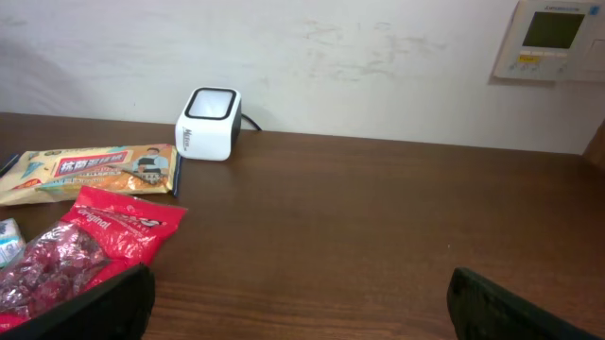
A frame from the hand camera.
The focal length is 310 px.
what's the gap in depth from point (528, 284) to point (396, 129)
Report lengths in centimeters. No need to be exact.
Answer:
32 cm
How far do you reckon point (528, 284) is from point (396, 129)? Report lengths in centimeters. No need to be exact.
Answer:
38 cm
Guess how far point (551, 139) is from the lens. Report lengths in centimeters. No need to be exact.
Answer:
64 cm
Depth to point (267, 120), please. Report lengths in centimeters. No need to be exact.
Answer:
64 cm
Determine whether point (164, 50) is located at a distance greater than 20 cm from the camera.
Answer:
Yes
For this image, determine the depth of point (155, 74). Report lengths in centimeters. No need to be exact.
Answer:
60 cm
